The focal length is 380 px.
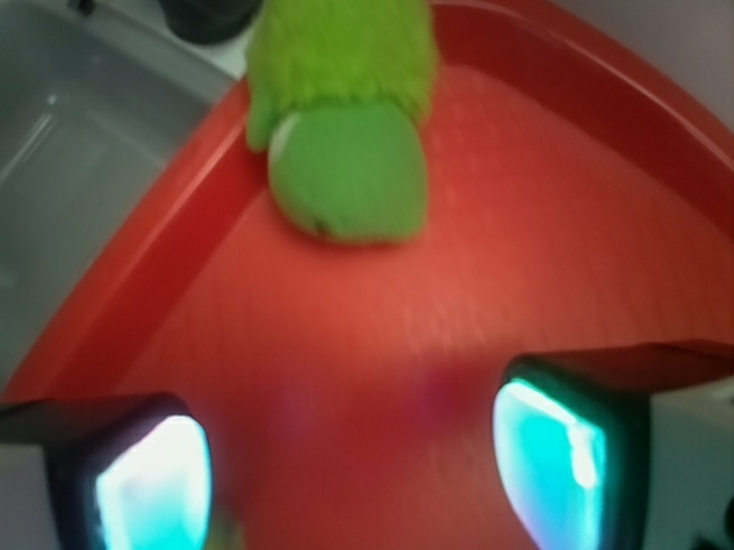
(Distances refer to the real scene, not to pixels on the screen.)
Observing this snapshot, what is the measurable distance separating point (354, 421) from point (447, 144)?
2.96 inches

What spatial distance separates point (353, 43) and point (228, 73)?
0.065m

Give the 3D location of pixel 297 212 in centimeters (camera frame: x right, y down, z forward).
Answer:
(-1.4, -1.3, 7.8)

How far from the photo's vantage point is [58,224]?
170 millimetres

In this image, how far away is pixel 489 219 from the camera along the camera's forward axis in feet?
0.326

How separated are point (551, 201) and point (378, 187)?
0.052m

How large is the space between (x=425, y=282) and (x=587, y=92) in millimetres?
66

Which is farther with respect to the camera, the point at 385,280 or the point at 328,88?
the point at 385,280

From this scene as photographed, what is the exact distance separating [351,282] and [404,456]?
0.142 ft

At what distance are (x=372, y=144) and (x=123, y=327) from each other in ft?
0.229

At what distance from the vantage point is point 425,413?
0.297 feet

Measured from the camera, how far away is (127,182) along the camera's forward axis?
0.170 m

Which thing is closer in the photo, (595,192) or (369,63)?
(369,63)

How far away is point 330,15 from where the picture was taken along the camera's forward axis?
0.069 metres

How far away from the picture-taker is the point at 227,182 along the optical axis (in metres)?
0.091

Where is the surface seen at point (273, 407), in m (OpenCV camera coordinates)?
(-0.022, 0.032, 0.090)

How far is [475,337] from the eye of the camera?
9.4 centimetres

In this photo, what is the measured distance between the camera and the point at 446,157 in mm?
103

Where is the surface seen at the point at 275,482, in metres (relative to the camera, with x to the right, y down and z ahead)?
(-0.021, 0.049, 0.087)

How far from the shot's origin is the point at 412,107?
0.077 m
